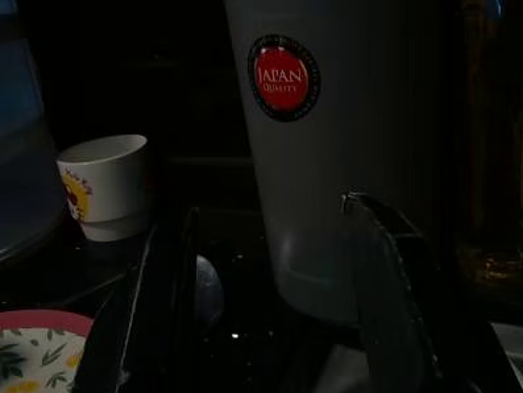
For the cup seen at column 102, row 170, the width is 74 mm.
